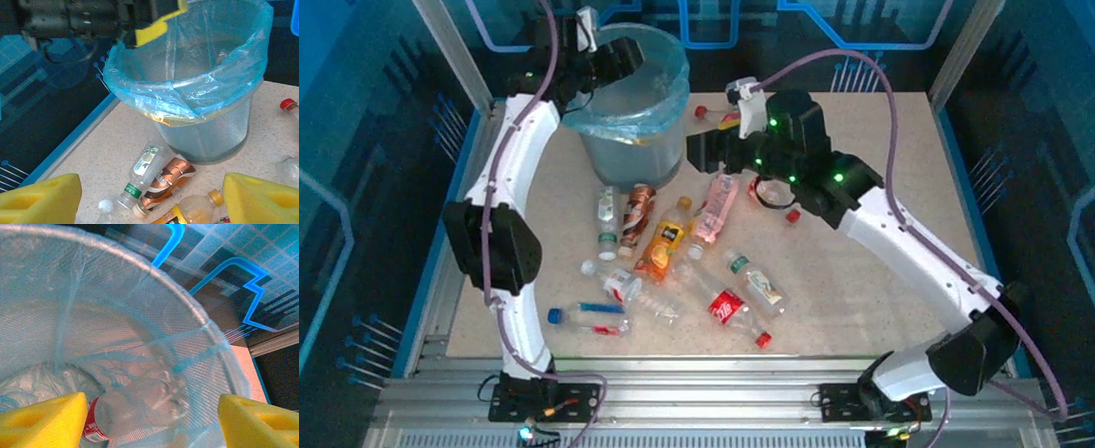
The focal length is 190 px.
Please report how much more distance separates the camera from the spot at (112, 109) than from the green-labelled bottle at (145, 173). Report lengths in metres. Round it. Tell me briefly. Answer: 0.30 metres, approximately.
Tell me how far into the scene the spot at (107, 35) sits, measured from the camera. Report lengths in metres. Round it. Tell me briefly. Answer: 0.25 metres.
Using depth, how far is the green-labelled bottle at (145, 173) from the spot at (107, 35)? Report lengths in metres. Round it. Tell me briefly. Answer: It's about 0.31 metres.
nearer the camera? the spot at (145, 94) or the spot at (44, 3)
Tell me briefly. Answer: The spot at (44, 3).
